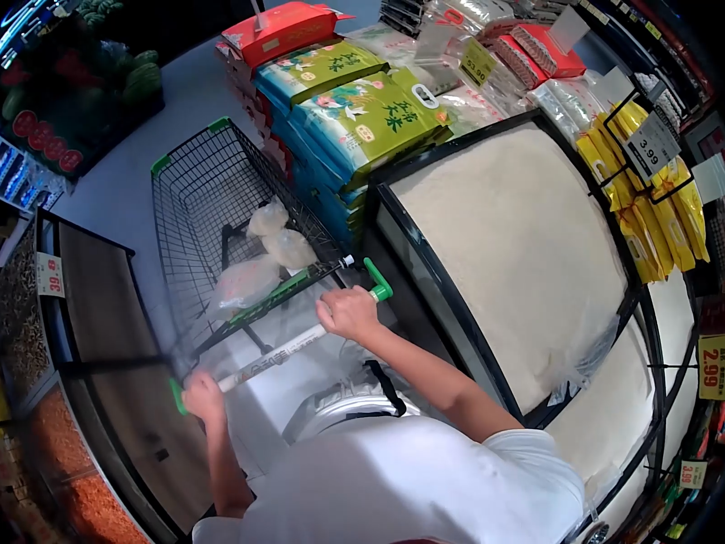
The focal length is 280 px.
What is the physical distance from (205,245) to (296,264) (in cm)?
40.5

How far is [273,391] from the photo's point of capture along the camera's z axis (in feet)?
4.580

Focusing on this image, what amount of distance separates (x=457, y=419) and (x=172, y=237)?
3.148 ft

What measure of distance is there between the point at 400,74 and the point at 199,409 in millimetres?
1072

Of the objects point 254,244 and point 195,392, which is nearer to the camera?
point 195,392

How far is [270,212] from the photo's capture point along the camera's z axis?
3.150 feet

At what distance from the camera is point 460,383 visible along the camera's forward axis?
382mm

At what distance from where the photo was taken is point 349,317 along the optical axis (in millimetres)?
491

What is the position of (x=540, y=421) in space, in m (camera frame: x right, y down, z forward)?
(0.500, 0.400, 0.569)

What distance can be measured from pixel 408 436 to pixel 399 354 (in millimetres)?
206

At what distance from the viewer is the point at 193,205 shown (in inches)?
41.51

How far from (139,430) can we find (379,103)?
5.097ft

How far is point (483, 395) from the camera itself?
1.172 ft

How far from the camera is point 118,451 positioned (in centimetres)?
62.0

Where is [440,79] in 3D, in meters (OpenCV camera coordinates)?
(0.347, -0.815, 0.944)

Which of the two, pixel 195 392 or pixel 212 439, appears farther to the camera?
pixel 195 392

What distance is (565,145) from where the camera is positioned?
2.629ft

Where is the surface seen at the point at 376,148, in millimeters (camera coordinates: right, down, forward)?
(36, -293, 619)

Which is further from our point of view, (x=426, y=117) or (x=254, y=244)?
(x=254, y=244)

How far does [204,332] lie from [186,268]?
234 mm

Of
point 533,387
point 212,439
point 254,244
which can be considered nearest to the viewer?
point 212,439

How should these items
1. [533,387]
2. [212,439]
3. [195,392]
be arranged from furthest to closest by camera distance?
[533,387] → [195,392] → [212,439]

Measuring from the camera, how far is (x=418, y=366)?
43.1cm
